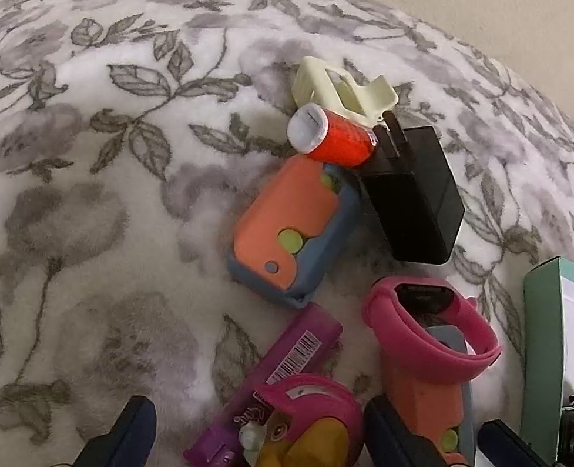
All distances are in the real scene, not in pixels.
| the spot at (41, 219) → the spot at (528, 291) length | 26.4cm |
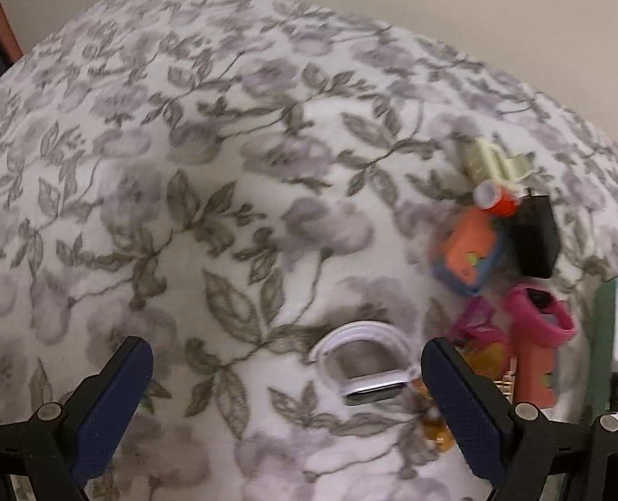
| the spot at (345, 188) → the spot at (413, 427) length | 17.9cm |
